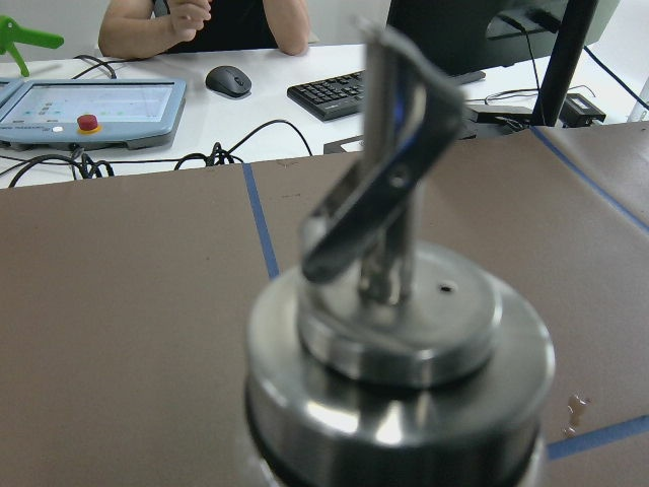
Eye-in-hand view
**How far from the camera would you say point 530,443 is, in millimetres?**
148

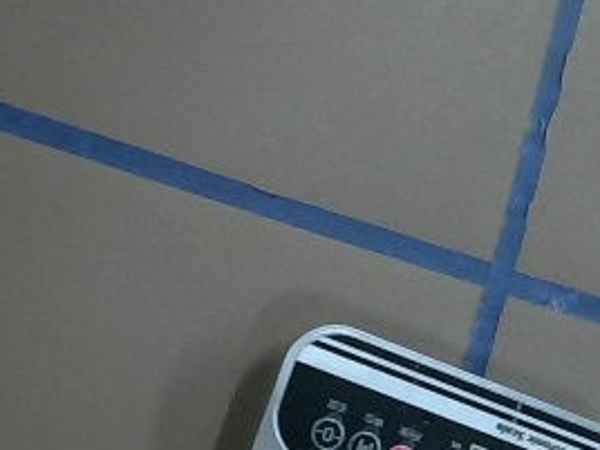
**How far from the camera would you say point 392,160 is, in millimetres?**
429

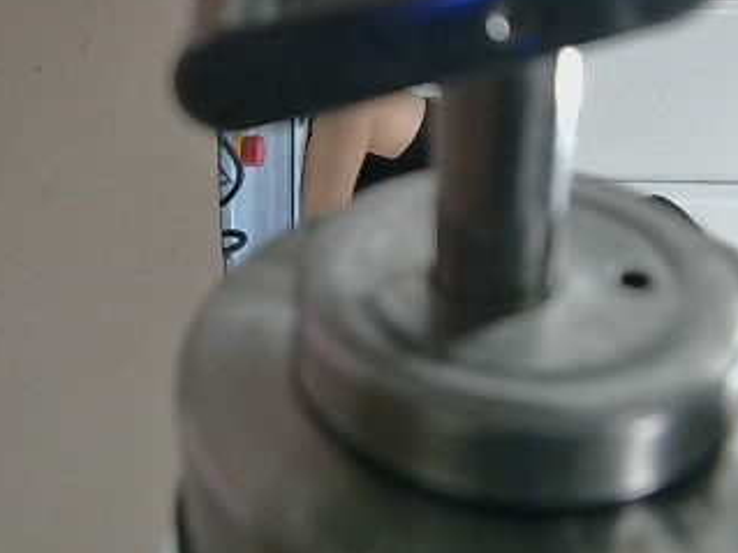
**How far from the camera would you say point 394,500 is, in millimetres?**
131

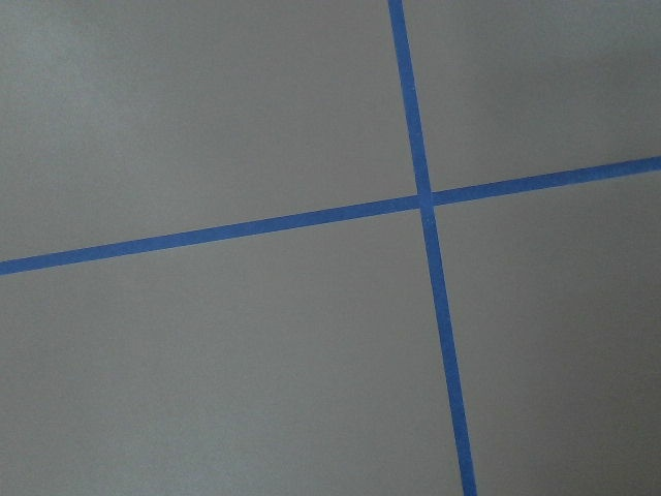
**How far from the camera would you say point 148,132 is, in millimetres?**
366

